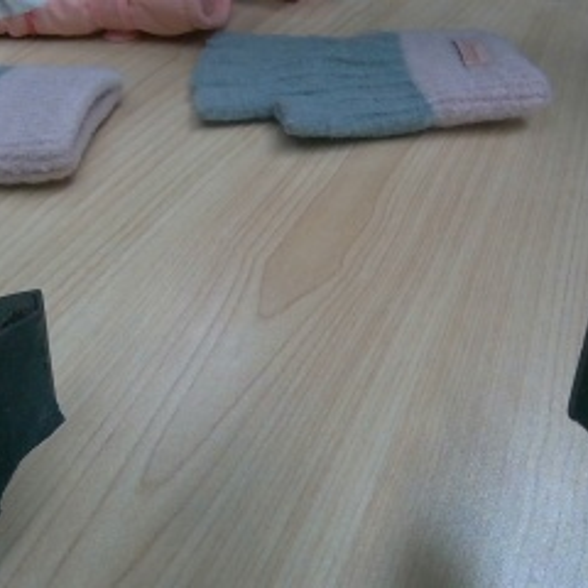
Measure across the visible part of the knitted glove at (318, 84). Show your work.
True size ≈ 16.0 cm
Endpoints: (192, 84), (547, 84)
Apparent size = 547 − 192 = 355 px
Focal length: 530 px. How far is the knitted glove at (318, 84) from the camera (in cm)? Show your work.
Distance from the camera = focal length × true size / apparent size = 530 × 16.0 / 355 = 23.9 cm
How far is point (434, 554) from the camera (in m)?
0.114
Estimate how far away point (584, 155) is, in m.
0.227
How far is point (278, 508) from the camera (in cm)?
12.1
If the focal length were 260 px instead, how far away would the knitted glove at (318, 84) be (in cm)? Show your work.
Distance from the camera = focal length × true size / apparent size = 260 × 16.0 / 355 = 11.7 cm
